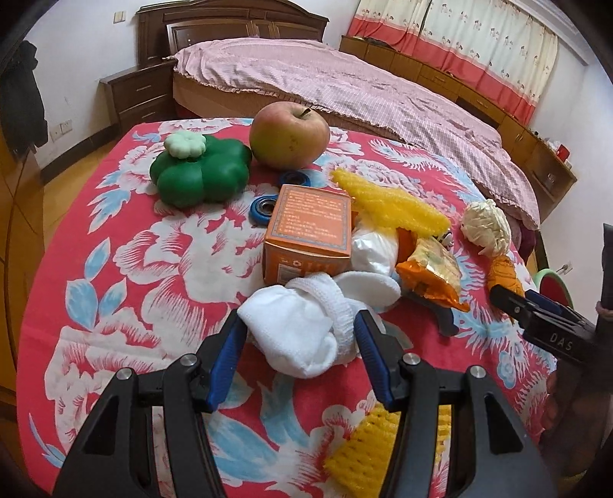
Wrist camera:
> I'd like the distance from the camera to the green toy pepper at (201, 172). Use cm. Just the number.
16.6
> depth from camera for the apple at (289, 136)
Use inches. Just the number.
7.0
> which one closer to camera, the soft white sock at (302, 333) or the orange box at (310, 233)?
soft white sock
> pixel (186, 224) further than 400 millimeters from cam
no
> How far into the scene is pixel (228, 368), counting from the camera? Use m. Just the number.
0.084
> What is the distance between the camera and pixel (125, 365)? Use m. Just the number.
0.098
